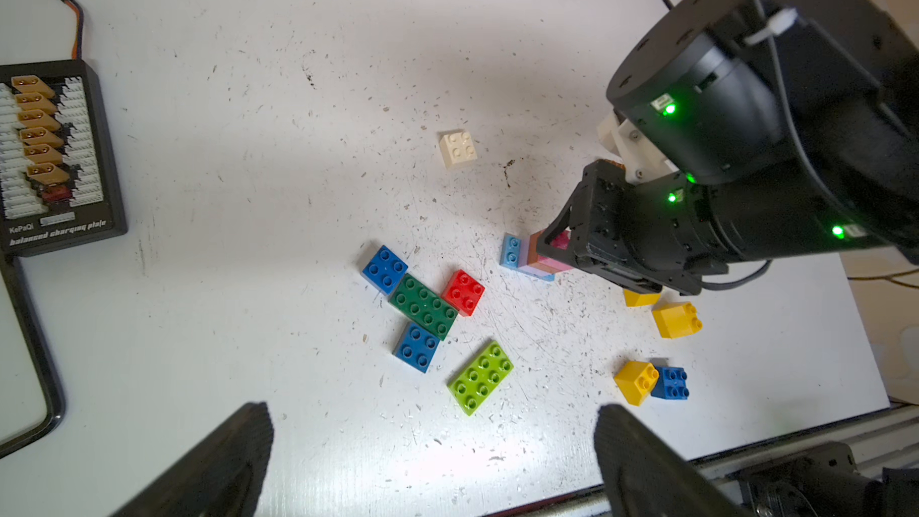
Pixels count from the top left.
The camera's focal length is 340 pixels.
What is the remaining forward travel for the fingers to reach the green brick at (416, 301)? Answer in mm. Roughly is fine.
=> 196 millimeters
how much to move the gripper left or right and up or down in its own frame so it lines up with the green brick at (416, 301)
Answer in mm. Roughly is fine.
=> left by 16 millimeters / down by 113 millimeters
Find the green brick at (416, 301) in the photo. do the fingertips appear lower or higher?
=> lower
